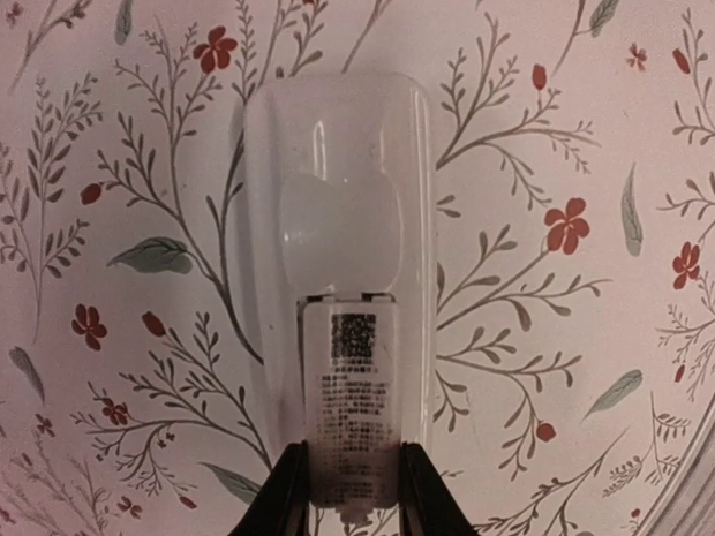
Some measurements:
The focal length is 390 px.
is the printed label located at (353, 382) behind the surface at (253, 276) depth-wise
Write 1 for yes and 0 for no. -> 0
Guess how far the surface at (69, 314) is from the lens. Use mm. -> 119 mm.
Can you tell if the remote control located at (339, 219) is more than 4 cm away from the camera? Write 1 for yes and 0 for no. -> 1
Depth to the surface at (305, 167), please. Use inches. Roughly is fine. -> 4 in.
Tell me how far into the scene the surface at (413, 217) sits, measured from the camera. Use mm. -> 92 mm.
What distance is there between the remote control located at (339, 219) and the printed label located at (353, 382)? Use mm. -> 39 mm.
